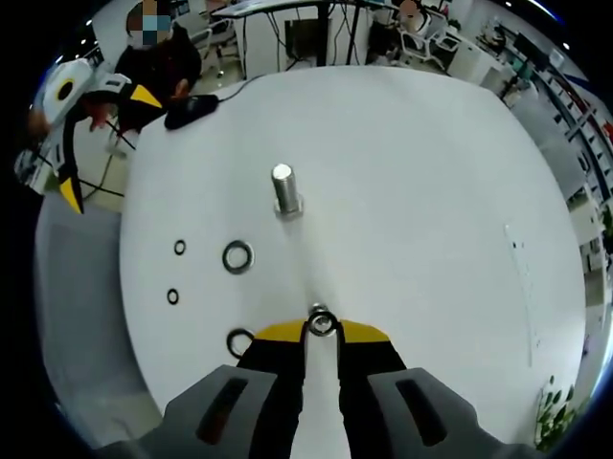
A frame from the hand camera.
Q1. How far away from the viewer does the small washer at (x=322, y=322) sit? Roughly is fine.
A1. 12 cm from the camera.

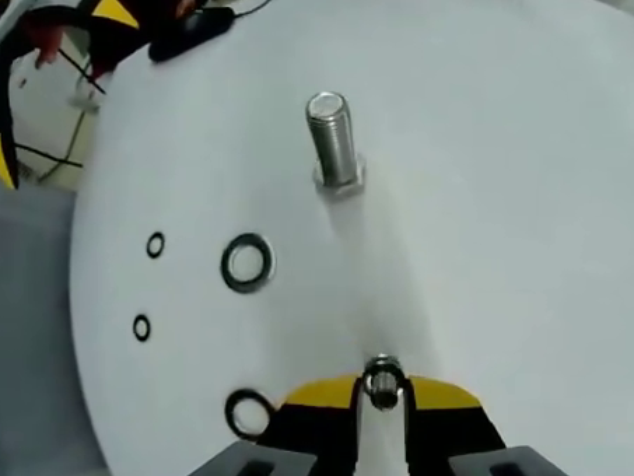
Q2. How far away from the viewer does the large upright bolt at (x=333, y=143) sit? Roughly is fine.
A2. 13 cm from the camera.

